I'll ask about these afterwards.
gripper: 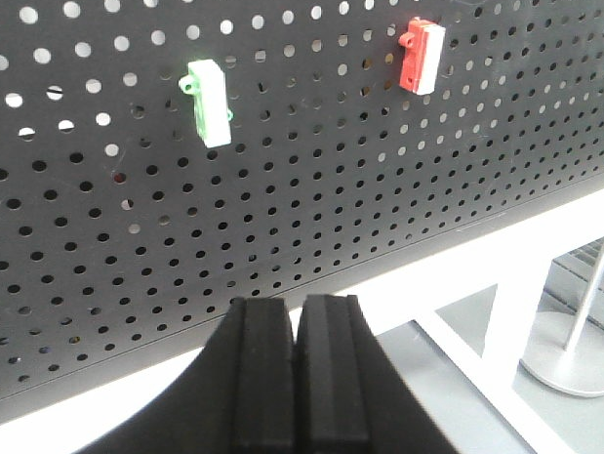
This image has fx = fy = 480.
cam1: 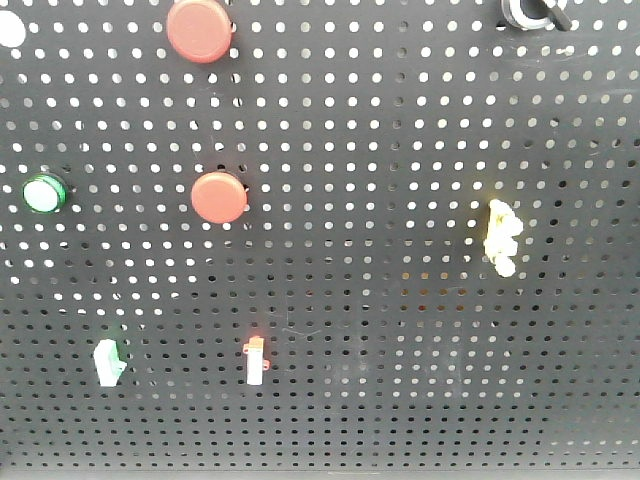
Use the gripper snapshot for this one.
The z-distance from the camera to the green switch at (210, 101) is 21.6 cm.
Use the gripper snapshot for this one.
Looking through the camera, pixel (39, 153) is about 21.3 cm away.
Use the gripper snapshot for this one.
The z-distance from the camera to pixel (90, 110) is 21.3 cm.
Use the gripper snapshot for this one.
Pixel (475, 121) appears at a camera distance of 33.0 cm.
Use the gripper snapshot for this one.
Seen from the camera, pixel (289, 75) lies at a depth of 24.8 cm.
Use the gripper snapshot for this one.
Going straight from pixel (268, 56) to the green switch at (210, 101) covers 4.3 cm.
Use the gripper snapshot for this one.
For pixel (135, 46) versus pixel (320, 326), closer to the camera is pixel (320, 326).
